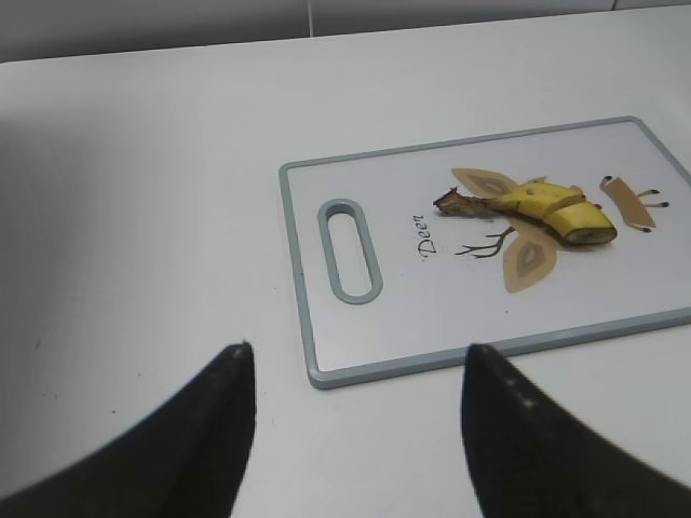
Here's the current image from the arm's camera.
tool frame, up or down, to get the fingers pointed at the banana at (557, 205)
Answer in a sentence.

To aim directly at the banana at (557, 205), the end effector must shift, in its own frame, down.

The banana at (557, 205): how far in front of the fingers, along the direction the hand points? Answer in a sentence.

The along-axis distance from the fingertips to the banana at (557, 205) works out to 0.309 meters.

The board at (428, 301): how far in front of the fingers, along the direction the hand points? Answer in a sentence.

The along-axis distance from the fingertips to the board at (428, 301) works out to 0.258 meters.

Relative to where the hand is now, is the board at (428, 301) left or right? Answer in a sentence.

In the photo, the board at (428, 301) is found to the right of the gripper.

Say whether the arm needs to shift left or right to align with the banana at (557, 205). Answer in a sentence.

The banana at (557, 205) lies to the gripper's right.

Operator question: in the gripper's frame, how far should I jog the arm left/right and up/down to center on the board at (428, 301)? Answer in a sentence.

Aligning the claw with the board at (428, 301) in the gripper's own frame takes 0.056 meters to the right and 0.109 meters down.

